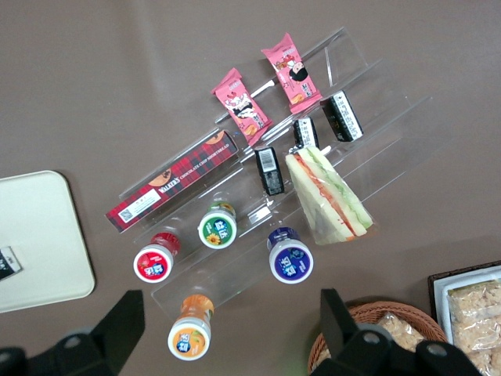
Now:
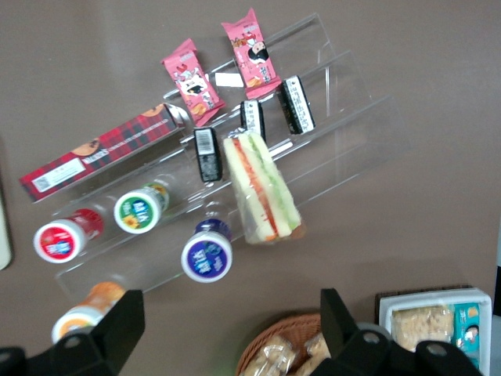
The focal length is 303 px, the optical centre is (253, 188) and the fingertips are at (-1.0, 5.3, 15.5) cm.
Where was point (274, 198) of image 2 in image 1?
[344, 203]
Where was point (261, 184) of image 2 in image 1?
[330, 192]
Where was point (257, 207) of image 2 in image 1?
[332, 213]
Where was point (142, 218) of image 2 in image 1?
[223, 234]
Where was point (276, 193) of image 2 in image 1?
[345, 199]
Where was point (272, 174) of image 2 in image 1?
[337, 182]
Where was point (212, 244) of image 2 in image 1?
[296, 249]
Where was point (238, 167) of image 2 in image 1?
[305, 179]
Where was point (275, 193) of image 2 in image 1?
[345, 198]
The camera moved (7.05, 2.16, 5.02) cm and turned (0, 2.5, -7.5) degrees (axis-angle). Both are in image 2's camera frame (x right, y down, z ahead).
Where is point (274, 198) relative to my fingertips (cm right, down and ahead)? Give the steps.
Same point in image 1: (344, 203)
Lens distortion: small
Without the rotation = (344, 203) rotated by (0, -2.5, 7.5) degrees = (327, 214)
Parallax in x = 327 - 274 = 53 px
Pixels from centre = 327 - 253 = 74 px
Depth = (focal length * move right - pixels from centre * move ahead) / parallax = (303 * 7.05 - 74 * 5.02) / 53 = (2136.15 - 371.48) / 53 = 1764.67 / 53 = 33.3 cm
Right of the camera = (x - centre x) * depth / focal length = (274 - 253) * 33.3 / 303 = 2.3 cm
Down from the camera = (y - centre y) * depth / focal length = (198 - 188) * 33.3 / 303 = 1.1 cm
From the fingertips = (right, down, depth) - fingertips = (2.3, 1.1, 33.3) - (-1.0, 5.3, 15.5) = (3.3, -4.2, 17.8) cm
If I closed now, would that point be between the fingertips? no
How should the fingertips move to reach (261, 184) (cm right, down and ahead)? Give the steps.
Same point in image 1: (330, 192)
Lens distortion: small
Without the rotation = (330, 192) rotated by (0, -2.5, 7.5) degrees = (315, 201)
Parallax in x = 315 - 261 = 54 px
Pixels from centre = 315 - 253 = 62 px
Depth = (focal length * move right - pixels from centre * move ahead) / parallax = (303 * 7.05 - 62 * 5.02) / 54 = (2136.15 - 311.24) / 54 = 1824.91 / 54 = 33.8 cm
Right of the camera = (x - centre x) * depth / focal length = (261 - 253) * 33.8 / 303 = 0.9 cm
Down from the camera = (y - centre y) * depth / focal length = (184 - 188) * 33.8 / 303 = -0.4 cm
From the fingertips = (right, down, depth) - fingertips = (0.9, -0.4, 33.8) - (-1.0, 5.3, 15.5) = (1.9, -5.7, 18.3) cm
If I closed now, would that point be between the fingertips? no
